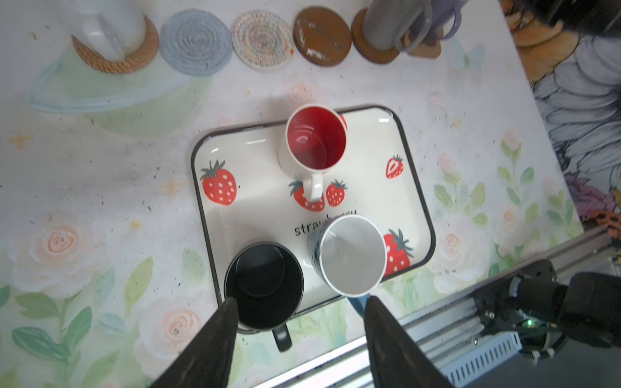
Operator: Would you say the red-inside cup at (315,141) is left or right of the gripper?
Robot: Right, that's it.
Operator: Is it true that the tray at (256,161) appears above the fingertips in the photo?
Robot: Yes.
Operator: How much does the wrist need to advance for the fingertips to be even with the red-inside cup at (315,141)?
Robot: Still 28.6cm.
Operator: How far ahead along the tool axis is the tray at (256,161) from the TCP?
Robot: About 25.8cm.
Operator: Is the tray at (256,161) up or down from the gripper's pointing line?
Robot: Move down.
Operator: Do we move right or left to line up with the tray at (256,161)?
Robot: Left, judging by the image.
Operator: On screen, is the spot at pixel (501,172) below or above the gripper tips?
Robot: The spot at pixel (501,172) appears above the gripper tips in the picture.
